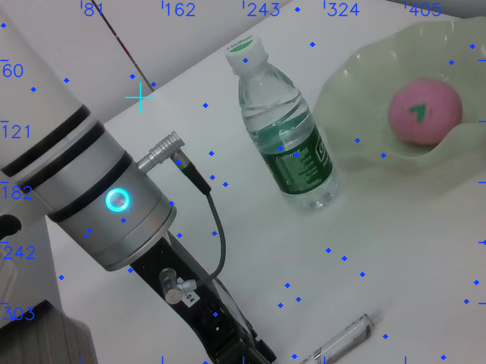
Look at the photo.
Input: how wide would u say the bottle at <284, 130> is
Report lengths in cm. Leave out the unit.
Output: 5.9
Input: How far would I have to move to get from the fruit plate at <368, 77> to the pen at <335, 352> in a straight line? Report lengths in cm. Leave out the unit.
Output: 31.9
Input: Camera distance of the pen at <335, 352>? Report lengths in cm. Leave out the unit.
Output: 38.1
